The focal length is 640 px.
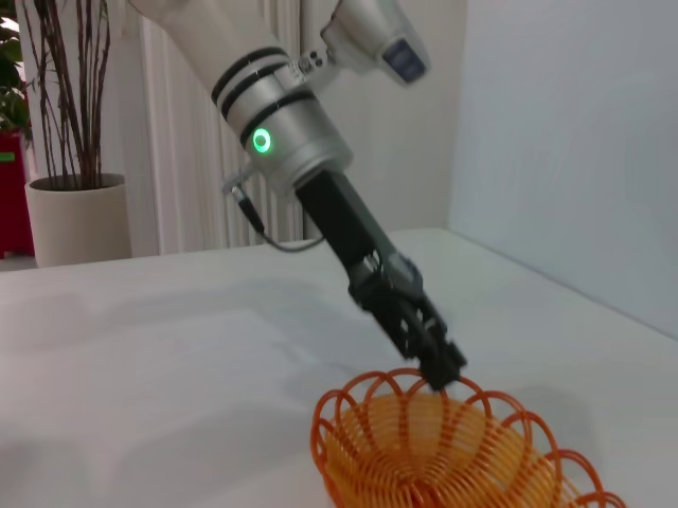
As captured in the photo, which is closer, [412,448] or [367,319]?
[412,448]

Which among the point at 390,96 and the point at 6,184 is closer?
the point at 390,96

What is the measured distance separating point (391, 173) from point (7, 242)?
214.0cm

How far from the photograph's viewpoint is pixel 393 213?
1143 millimetres

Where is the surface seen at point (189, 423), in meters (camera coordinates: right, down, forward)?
(-0.099, 0.107, 0.408)

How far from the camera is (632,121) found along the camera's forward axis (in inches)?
22.29

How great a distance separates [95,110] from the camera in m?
2.037

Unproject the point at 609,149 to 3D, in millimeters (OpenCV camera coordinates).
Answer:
(242, -97, 593)

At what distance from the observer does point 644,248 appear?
565mm

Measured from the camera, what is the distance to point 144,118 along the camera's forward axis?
1.500 meters

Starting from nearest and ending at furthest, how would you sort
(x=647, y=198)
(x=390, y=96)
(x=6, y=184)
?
(x=647, y=198) → (x=390, y=96) → (x=6, y=184)

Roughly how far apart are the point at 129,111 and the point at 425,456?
1.431 metres

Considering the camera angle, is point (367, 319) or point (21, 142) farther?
point (21, 142)

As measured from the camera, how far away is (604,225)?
1.986ft

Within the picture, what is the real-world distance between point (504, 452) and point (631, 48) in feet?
1.296

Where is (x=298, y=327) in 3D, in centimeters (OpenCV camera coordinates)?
(-4.1, 6.2, 55.1)

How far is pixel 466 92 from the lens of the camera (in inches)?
31.91

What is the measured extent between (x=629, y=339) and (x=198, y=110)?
1.187 m

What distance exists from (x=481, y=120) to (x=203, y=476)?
1.866ft

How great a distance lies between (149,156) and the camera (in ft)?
4.969

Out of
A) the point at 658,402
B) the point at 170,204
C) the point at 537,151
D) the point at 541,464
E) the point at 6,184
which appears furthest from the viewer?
the point at 6,184

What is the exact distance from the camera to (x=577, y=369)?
480 mm

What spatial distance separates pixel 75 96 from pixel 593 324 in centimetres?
189.7
